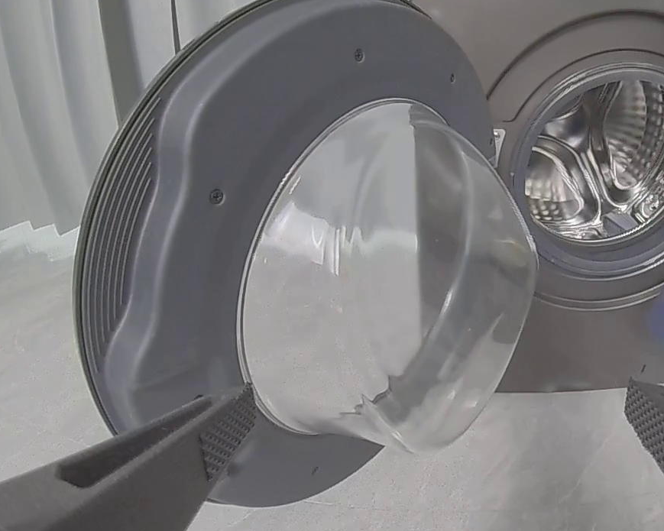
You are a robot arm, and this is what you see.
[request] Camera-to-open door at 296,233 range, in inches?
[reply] 9.4 inches
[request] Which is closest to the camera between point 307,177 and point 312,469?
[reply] Point 307,177
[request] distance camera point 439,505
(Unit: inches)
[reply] 23.4 inches
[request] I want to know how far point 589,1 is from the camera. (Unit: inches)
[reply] 12.9 inches
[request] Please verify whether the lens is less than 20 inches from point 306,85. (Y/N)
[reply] Y
